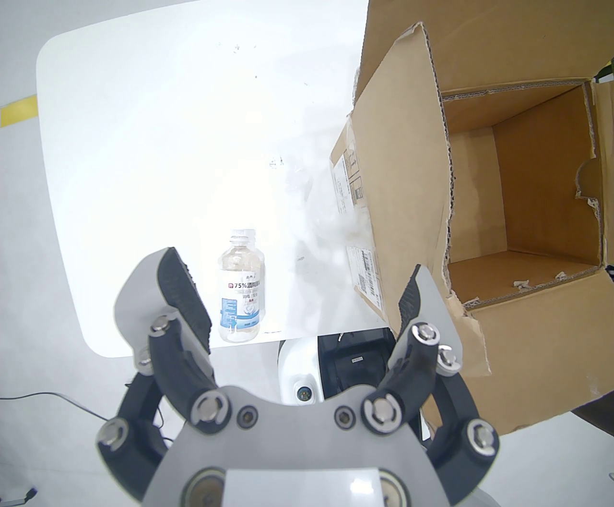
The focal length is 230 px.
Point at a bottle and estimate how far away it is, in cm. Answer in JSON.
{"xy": [240, 263], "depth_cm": 35.1}
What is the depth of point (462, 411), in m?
0.071
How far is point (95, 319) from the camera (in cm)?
40.4
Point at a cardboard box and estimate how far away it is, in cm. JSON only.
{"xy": [512, 141], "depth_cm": 33.5}
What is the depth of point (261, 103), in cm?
36.8
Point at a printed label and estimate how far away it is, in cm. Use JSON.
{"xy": [240, 289], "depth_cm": 34.9}
